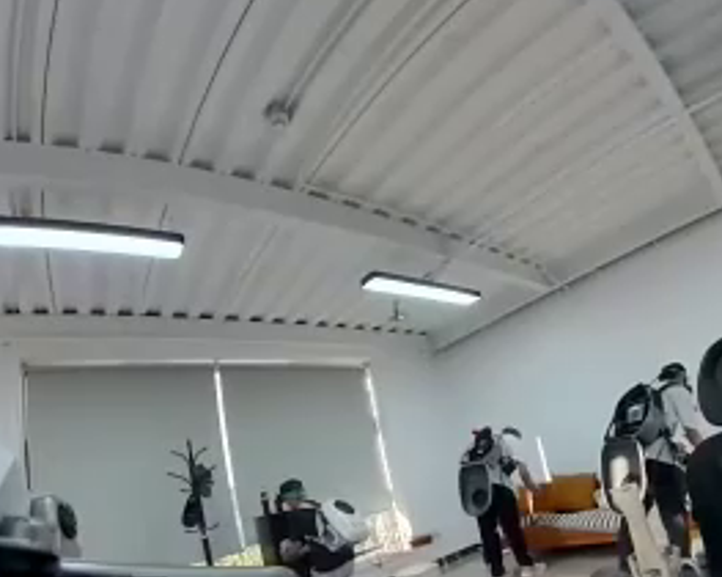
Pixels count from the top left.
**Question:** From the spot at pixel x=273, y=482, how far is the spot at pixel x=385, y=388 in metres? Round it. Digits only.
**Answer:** 1.6

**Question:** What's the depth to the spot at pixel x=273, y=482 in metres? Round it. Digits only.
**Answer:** 3.8

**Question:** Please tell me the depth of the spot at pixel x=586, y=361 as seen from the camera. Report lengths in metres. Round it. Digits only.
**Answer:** 3.7

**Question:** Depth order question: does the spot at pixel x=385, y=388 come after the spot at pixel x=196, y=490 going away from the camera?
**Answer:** Yes

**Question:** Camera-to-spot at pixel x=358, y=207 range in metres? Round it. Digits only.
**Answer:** 3.0

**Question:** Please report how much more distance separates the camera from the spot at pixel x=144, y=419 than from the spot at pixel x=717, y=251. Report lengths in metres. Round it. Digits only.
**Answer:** 0.9

